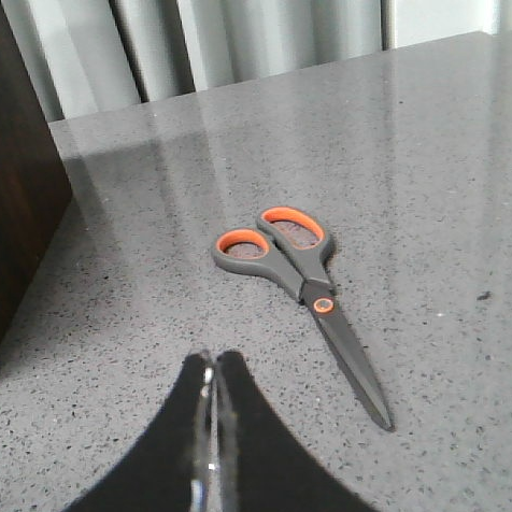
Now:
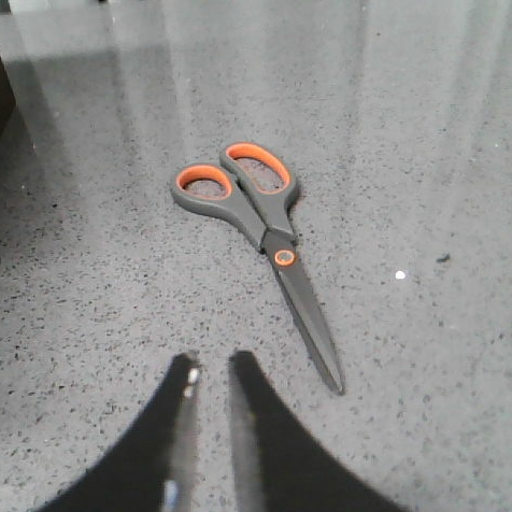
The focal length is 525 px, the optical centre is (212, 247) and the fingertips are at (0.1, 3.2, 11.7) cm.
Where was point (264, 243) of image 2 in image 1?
[302, 294]
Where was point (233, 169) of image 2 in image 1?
[269, 230]
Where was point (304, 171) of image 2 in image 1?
[338, 228]
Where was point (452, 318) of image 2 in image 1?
[499, 351]
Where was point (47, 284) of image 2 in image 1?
[101, 347]
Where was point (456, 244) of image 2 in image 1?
[496, 282]
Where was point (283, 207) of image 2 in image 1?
[319, 260]
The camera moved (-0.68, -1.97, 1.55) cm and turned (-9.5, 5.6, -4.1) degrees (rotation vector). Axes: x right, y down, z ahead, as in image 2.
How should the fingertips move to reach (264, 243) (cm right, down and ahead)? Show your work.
Same point in image 1: (302, 294)
Lens distortion: small
Without the rotation = (302, 294) rotated by (9.5, -5.6, 4.1) degrees = (249, 211)
Shift in y = 211 - 243 = -32 px
Pixels from centre = 211 - 247 = -36 px
Depth = (focal length * move down - pixels from centre * move ahead) / shift = (525 * (-1.97) - (-36) * 1.55) / (-32) = (-1034.25 - (-55.8)) / (-32) = -978.45 / (-32) = 30.6 cm
Right of the camera = (x - centre x) * depth / focal length = (264 - 212) * 30.6 / 525 = 3.0 cm
Down from the camera = (y - centre y) * depth / focal length = (243 - 247) * 30.6 / 525 = -0.2 cm
From the fingertips = (right, down, depth) - fingertips = (3.0, -0.2, 30.6) - (0.1, 3.2, 11.7) = (2.9, -3.4, 18.9) cm
Would the fingertips close on that exact spot? no
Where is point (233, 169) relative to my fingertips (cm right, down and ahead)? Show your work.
Same point in image 1: (269, 230)
Lens distortion: small
Without the rotation = (269, 230) rotated by (9.5, -5.6, 4.1) degrees = (222, 144)
Shift in y = 144 - 169 = -25 px
Pixels from centre = 144 - 247 = -103 px
Depth = (focal length * move down - pixels from centre * move ahead) / shift = (525 * (-1.97) - (-103) * 1.55) / (-25) = (-1034.25 - (-159.65)) / (-25) = -874.6 / (-25) = 35.0 cm
Right of the camera = (x - centre x) * depth / focal length = (233 - 212) * 35.0 / 525 = 1.4 cm
Down from the camera = (y - centre y) * depth / focal length = (169 - 247) * 35.0 / 525 = -5.2 cm
From the fingertips = (right, down, depth) - fingertips = (1.4, -5.2, 35.0) - (0.1, 3.2, 11.7) = (1.3, -8.4, 23.3) cm
Would the fingertips close on that exact spot? no
